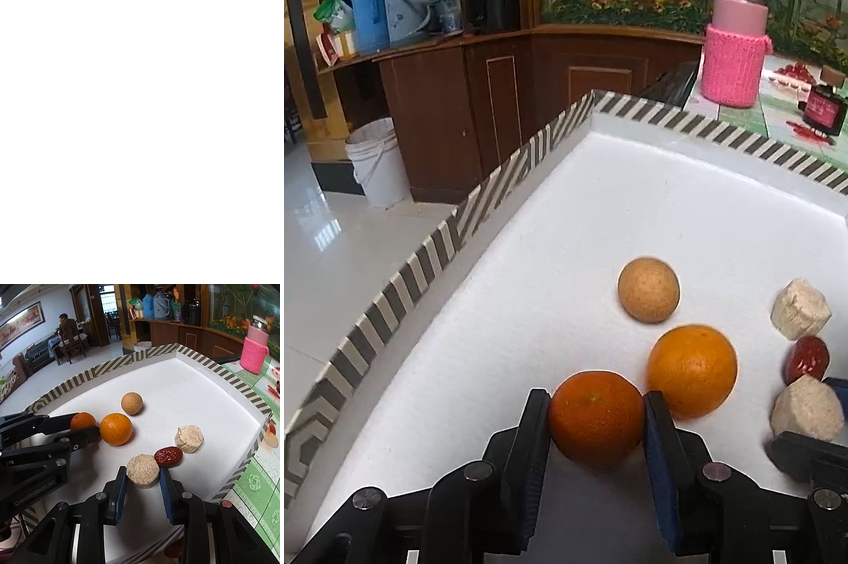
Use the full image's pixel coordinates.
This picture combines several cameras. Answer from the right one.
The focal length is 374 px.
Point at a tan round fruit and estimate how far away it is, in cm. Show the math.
Location: (649, 289)
Edges: (648, 257), (648, 324)
Size in the image = 324 - 257 = 67 px
Actual size ≈ 2.8 cm
Depth = focal length × actual size / size in the image = 374 × 2.8 / 67 = 15.6 cm
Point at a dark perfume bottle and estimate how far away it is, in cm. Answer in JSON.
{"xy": [825, 110], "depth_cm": 35.9}
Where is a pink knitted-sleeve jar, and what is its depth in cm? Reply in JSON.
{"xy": [736, 49], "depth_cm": 33.6}
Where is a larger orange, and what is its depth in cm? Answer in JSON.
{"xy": [692, 371], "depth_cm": 11.8}
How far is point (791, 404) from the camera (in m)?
0.123
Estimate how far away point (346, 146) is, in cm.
131.0
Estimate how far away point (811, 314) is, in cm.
15.3
